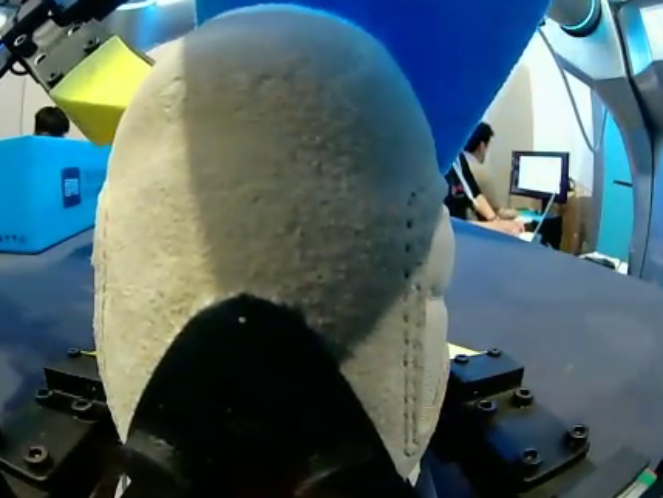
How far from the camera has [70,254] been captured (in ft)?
0.930

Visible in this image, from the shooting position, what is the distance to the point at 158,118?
52 millimetres

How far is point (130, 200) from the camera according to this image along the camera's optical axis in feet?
0.177

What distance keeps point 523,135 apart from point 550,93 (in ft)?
1.803

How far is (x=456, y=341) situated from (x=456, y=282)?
10.4cm

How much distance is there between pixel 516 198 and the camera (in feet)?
8.130

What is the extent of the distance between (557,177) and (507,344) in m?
2.407

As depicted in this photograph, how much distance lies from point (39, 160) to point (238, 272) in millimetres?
393

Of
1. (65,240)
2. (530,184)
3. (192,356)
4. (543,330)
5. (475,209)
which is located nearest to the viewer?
(192,356)

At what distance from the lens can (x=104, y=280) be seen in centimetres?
5.6

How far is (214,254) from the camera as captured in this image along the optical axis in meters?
0.054

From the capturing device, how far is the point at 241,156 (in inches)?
2.06

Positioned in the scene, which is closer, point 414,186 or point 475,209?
point 414,186

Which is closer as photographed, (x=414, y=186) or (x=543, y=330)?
(x=414, y=186)

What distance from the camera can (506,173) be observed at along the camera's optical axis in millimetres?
2399

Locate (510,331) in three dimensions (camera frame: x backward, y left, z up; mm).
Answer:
(-184, -116, -55)

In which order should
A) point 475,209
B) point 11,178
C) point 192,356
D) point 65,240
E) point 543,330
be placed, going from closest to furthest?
point 192,356
point 543,330
point 11,178
point 65,240
point 475,209

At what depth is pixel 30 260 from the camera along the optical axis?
0.245 meters

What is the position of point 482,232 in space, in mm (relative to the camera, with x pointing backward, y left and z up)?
(-467, -235, 19)

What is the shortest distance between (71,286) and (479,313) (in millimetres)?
320

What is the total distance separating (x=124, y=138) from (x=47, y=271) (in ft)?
0.965

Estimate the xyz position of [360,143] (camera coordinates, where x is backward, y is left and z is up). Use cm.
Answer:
(-5.6, -0.6, 1.9)

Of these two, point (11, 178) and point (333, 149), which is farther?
point (11, 178)
